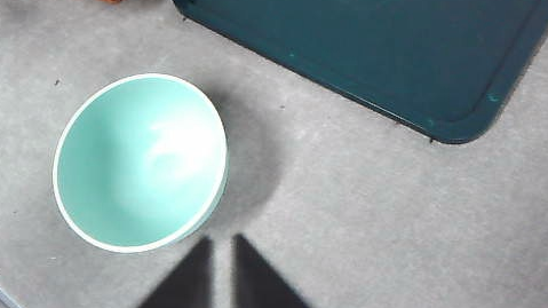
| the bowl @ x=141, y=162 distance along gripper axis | 24.7 cm |
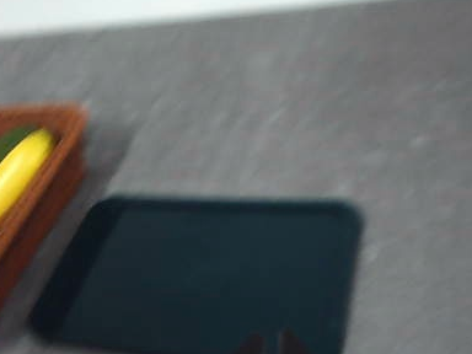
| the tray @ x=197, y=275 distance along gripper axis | 30.9 cm |
